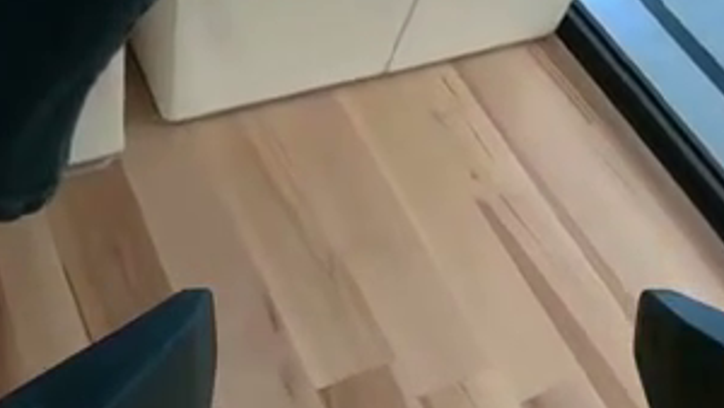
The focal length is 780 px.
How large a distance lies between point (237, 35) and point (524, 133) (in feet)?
0.650

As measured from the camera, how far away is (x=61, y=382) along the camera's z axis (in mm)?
76

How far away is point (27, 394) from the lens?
0.074m

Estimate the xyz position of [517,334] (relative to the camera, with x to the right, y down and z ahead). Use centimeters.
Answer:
(8.2, 6.8, 40.9)

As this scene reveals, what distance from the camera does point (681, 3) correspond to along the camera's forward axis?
86.76 inches

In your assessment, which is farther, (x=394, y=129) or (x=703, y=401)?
(x=394, y=129)

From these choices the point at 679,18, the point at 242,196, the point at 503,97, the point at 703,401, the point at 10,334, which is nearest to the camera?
the point at 703,401

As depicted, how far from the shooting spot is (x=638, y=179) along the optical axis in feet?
1.620

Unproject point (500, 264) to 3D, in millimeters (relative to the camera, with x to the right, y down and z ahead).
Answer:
(77, 33, 432)

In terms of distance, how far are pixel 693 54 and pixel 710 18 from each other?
200mm

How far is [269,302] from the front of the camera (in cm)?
38.8

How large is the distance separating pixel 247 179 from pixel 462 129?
0.467ft

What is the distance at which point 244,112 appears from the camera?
0.457 metres

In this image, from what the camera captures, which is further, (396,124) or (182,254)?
(396,124)

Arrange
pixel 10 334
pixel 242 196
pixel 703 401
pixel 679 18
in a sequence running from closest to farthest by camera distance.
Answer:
1. pixel 703 401
2. pixel 10 334
3. pixel 242 196
4. pixel 679 18

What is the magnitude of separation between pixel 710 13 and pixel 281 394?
221.3cm

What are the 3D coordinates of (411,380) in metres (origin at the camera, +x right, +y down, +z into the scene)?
(0.024, 0.085, 0.380)

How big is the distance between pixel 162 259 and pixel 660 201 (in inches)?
11.96

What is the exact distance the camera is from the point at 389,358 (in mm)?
385

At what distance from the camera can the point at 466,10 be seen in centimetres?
47.5

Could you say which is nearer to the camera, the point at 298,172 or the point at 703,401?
the point at 703,401

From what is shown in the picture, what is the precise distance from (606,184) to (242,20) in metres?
0.247

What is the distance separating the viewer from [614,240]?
18.15 inches
